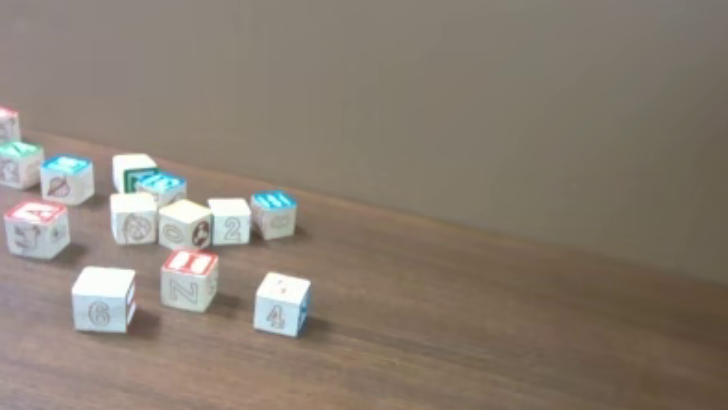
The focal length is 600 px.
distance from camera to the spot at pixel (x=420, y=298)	480 millimeters.
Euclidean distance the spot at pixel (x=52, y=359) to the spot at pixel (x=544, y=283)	387 millimeters.
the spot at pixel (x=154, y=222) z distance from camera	489 millimeters.
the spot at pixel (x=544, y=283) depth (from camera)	533 millimeters.
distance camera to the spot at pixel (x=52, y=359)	358 millimeters.
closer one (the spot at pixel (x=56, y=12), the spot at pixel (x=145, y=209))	The spot at pixel (x=145, y=209).
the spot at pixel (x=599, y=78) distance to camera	552 millimeters.
